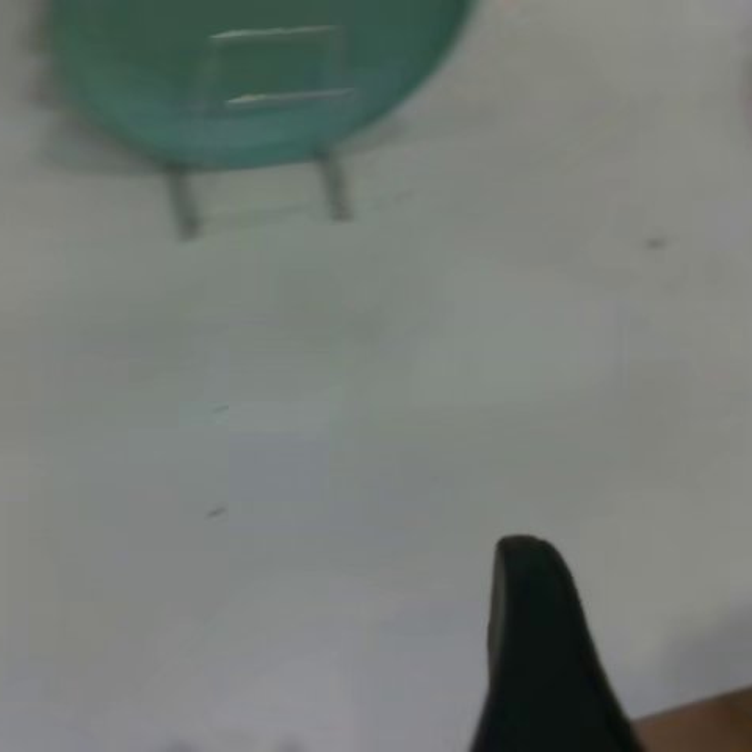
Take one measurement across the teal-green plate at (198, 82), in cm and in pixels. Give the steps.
Real size ≈ 17.7 cm
Edges: (63, 83), (419, 83)
Apparent size = 419 - 63 = 356 px
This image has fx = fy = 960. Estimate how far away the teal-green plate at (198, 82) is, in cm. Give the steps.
Distance = focal length * real size / apparent size = 960 * 17.7 / 356 = 47.7 cm
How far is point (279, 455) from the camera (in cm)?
46.5
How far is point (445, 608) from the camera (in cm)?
45.0
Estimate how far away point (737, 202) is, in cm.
56.4
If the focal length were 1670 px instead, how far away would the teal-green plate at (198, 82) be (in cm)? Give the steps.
Distance = focal length * real size / apparent size = 1670 * 17.7 / 356 = 83.0 cm
